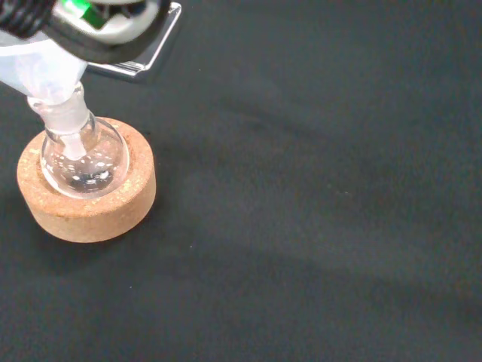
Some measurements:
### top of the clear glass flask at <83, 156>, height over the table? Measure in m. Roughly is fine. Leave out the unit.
0.09

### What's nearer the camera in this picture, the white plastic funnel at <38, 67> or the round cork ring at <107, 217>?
white plastic funnel

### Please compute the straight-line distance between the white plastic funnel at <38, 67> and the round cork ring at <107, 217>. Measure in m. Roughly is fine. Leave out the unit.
0.11

